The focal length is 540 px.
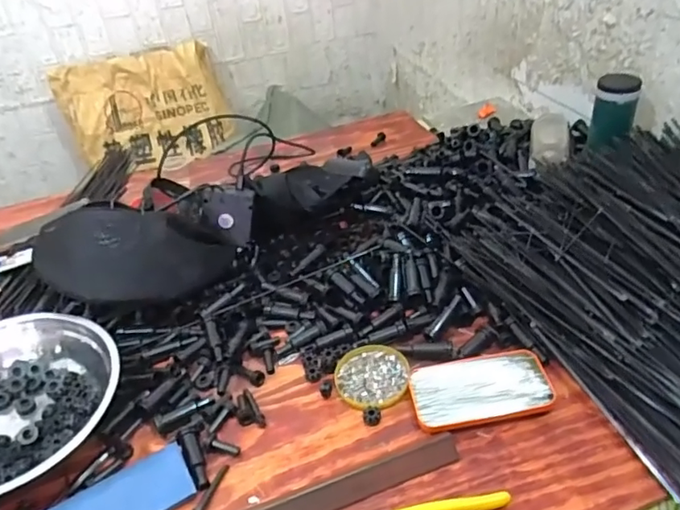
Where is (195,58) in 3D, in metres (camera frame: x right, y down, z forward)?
(-0.434, -0.592, 1.652)

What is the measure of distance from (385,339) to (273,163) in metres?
0.546

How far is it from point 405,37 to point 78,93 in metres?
0.991

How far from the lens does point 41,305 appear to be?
76.6 centimetres

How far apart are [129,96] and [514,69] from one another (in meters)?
1.115

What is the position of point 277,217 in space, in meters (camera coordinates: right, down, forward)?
(-0.092, -0.055, 0.809)

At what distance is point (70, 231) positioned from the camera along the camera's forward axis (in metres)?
0.688

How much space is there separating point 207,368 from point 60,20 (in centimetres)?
146.6

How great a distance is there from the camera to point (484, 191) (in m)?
0.819

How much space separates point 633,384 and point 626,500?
12.6cm

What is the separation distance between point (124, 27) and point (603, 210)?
5.173ft

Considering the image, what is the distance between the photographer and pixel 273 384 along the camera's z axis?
2.095 feet

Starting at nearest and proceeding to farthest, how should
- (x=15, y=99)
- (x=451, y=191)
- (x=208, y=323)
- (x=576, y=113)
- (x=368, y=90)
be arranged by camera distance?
1. (x=208, y=323)
2. (x=451, y=191)
3. (x=576, y=113)
4. (x=15, y=99)
5. (x=368, y=90)

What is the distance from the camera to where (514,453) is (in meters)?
0.532

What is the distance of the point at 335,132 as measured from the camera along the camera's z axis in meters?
1.209

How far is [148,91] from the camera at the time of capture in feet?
5.405

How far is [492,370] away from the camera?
1.971 ft

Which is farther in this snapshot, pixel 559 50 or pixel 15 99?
pixel 15 99

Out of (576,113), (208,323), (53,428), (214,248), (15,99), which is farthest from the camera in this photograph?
(15,99)

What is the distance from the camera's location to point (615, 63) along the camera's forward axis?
0.881 metres

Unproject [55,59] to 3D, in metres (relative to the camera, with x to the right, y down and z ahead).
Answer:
(-0.873, -0.603, 1.707)

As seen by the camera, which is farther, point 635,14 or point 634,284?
point 635,14

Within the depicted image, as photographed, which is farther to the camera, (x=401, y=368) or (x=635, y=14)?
(x=635, y=14)
